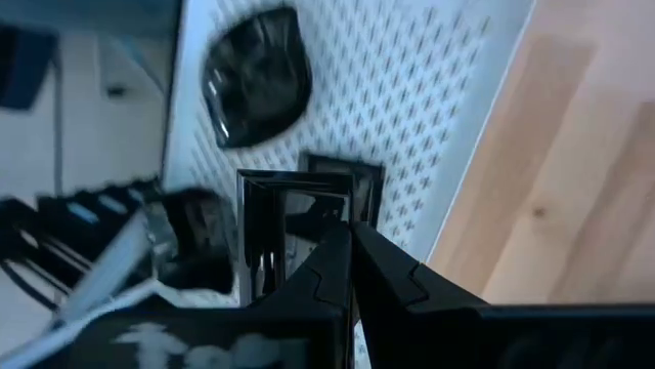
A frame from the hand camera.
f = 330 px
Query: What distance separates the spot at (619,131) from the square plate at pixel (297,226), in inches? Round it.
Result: 7 in
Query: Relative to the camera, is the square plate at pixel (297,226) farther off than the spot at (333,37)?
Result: no
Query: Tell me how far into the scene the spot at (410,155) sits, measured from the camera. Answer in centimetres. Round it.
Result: 22 cm
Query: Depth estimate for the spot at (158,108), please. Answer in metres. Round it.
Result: 1.50 m
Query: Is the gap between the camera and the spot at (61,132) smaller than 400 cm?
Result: yes
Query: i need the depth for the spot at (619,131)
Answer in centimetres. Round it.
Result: 17 cm
